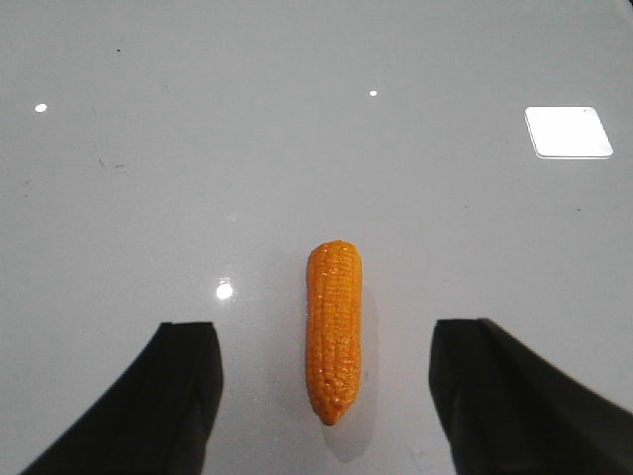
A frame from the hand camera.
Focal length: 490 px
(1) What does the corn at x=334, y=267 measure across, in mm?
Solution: 37 mm
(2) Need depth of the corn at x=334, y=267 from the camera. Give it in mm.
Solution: 364 mm
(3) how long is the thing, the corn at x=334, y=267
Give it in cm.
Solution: 13.1 cm
